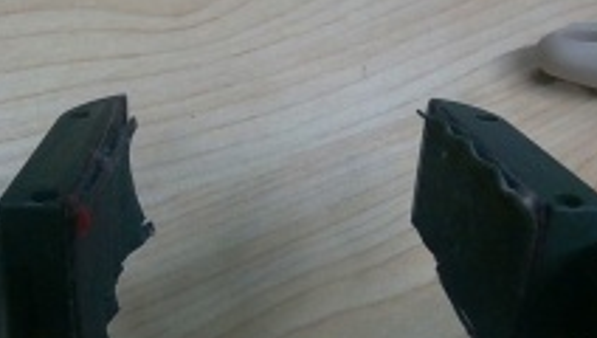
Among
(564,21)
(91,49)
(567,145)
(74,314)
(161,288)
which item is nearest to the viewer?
(74,314)

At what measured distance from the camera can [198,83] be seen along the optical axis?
0.493 feet

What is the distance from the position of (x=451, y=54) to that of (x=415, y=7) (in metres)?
0.02

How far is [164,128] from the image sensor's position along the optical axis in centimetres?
14.2

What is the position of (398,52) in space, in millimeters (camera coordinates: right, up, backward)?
(27, 33, -173)

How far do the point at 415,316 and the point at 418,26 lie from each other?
0.08m

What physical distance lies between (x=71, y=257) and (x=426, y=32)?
13.5 centimetres

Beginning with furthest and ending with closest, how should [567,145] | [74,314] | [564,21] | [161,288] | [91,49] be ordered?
1. [564,21]
2. [567,145]
3. [91,49]
4. [161,288]
5. [74,314]

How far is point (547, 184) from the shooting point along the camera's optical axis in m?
0.08

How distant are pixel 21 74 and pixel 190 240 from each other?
5.7 centimetres

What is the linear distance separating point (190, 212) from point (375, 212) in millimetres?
43

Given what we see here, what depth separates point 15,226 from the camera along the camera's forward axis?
0.07m

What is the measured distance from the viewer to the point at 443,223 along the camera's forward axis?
0.319 feet

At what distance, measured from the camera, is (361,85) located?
163mm

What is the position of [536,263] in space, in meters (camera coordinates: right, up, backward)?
(0.028, -0.011, -0.077)

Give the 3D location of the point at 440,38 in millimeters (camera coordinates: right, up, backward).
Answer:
(40, 38, -179)

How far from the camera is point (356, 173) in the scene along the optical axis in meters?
0.15

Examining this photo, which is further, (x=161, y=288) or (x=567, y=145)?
(x=567, y=145)

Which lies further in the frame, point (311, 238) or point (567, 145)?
point (567, 145)

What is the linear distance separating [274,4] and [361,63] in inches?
1.16

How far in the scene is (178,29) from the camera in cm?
15.6

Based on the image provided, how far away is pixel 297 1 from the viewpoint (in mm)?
172

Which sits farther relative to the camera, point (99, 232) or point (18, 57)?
point (18, 57)
